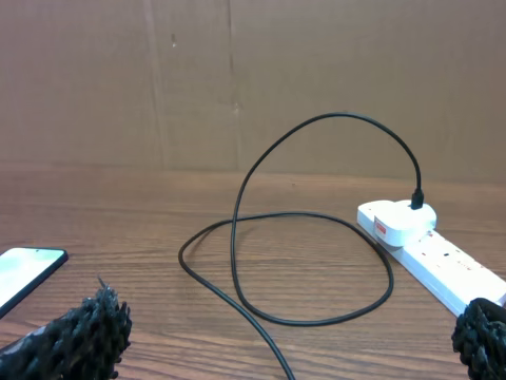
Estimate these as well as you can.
Prompt: Does the end effector have to travel left to line up with the phone? Yes or no?
Response: yes

